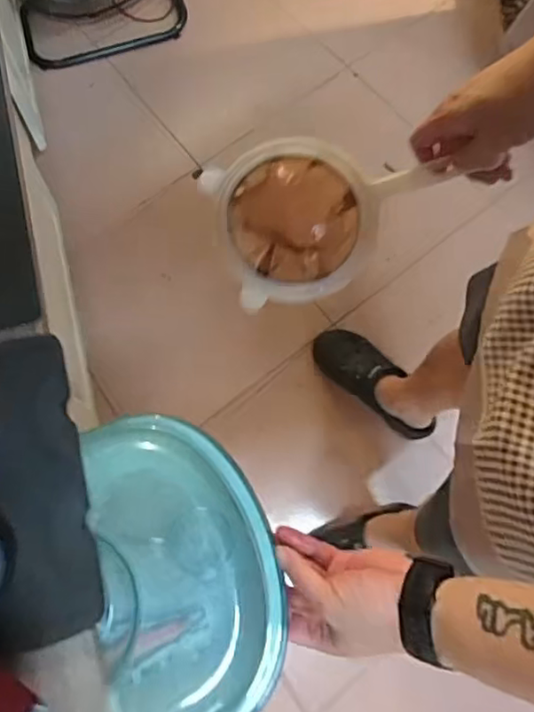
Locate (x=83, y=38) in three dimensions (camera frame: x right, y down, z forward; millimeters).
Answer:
(-488, -857, 1363)

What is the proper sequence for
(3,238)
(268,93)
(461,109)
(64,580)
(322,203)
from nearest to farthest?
1. (64,580)
2. (461,109)
3. (322,203)
4. (3,238)
5. (268,93)

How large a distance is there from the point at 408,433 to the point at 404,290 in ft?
0.991

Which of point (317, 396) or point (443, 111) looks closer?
point (443, 111)

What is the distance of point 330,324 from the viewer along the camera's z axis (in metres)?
1.346

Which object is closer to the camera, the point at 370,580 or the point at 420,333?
the point at 370,580

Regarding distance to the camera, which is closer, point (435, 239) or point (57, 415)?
point (57, 415)

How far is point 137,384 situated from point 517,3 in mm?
1344

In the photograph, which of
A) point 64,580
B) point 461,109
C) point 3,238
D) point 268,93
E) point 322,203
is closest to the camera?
point 64,580

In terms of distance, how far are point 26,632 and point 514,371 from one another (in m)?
0.485

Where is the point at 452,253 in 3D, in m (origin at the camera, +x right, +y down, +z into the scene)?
(0.390, -0.236, 1.320)

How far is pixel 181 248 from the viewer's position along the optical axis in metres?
1.337

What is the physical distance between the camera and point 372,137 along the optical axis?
148.8 cm

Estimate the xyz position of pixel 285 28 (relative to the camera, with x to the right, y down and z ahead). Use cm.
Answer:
(6.2, -91.6, 149.4)

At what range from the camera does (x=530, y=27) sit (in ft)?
3.786

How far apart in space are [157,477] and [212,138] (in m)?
1.029

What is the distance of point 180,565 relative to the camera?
603mm

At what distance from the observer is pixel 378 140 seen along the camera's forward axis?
1.490 m

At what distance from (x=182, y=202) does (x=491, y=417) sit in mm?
924

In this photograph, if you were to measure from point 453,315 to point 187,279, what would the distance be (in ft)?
1.893

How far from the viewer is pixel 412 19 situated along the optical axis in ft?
4.765

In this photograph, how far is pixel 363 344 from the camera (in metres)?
1.273

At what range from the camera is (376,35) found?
4.732 feet
